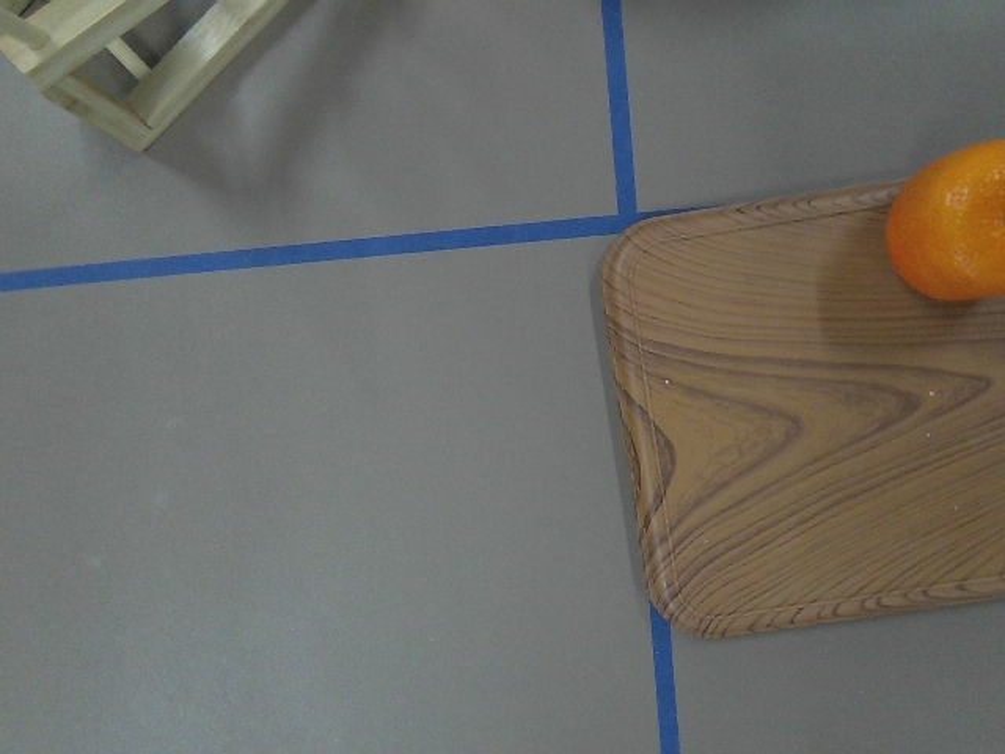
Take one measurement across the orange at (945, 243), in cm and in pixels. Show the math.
Real span ≈ 6.4 cm
Edges: (945, 156), (945, 300)
Span in the image = 300 − 156 = 144 px
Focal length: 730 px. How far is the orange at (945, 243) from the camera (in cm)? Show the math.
Depth = focal length × real span ÷ span in the image = 730 × 6.4 ÷ 144 = 32.4 cm
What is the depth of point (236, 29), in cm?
36.8
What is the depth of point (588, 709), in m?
0.386
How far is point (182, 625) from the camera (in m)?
0.395
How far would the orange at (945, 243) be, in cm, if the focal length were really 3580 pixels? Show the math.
Depth = focal length × real span ÷ span in the image = 3580 × 6.4 ÷ 144 = 159.1 cm
